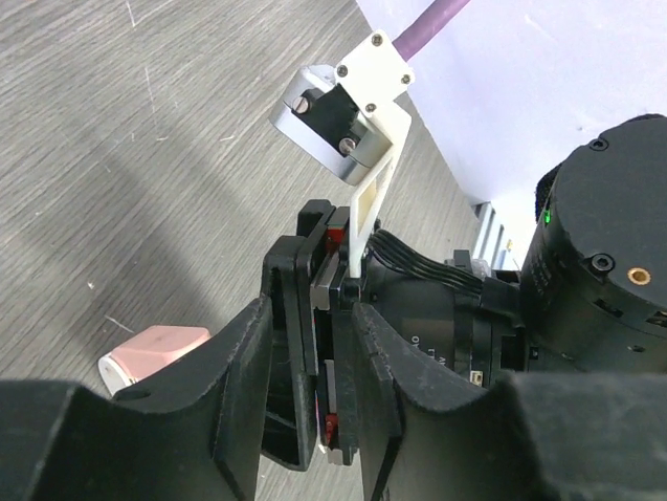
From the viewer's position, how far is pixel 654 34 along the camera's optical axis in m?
0.396

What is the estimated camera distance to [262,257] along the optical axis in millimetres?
306

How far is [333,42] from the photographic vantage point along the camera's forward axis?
405 mm

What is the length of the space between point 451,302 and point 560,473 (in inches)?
5.63

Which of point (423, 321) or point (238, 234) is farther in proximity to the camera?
point (238, 234)

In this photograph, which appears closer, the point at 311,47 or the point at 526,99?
the point at 311,47

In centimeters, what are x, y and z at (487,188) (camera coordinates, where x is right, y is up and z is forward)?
(19.5, 7.9, 58.3)

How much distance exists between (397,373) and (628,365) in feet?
0.282

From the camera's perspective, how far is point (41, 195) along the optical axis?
20.9 centimetres

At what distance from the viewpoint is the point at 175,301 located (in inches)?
9.98

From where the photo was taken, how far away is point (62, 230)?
21.4cm

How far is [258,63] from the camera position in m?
0.330

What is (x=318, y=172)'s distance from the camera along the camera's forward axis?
0.364 meters

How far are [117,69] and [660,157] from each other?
254 millimetres

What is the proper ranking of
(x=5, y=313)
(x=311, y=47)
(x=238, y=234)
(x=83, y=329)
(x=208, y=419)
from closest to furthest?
(x=208, y=419)
(x=5, y=313)
(x=83, y=329)
(x=238, y=234)
(x=311, y=47)

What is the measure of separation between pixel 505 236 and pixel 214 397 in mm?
610

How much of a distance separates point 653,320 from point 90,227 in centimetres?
23.2

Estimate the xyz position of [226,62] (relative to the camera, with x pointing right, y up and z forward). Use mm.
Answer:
(-74, 129, 308)

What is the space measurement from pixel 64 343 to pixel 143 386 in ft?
0.542

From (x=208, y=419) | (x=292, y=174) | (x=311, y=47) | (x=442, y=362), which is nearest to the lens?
(x=208, y=419)

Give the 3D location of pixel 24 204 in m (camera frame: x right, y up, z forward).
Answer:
(-0.144, 0.021, 0.203)

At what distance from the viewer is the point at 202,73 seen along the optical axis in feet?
0.957

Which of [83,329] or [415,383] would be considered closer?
[415,383]
